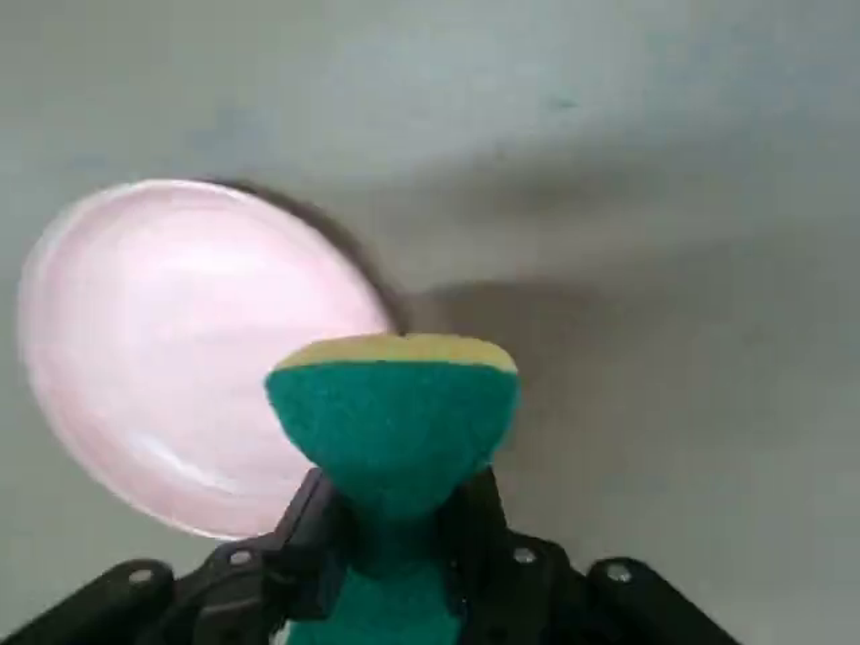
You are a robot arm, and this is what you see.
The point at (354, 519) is 140 mm above the table.
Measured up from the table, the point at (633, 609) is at 170 mm.
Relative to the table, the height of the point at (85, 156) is 0 mm.
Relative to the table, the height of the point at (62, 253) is 17 mm.
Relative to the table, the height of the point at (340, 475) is 139 mm.
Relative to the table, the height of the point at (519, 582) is 167 mm.
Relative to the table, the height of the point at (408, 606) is 145 mm.
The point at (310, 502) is 145 mm above the table.
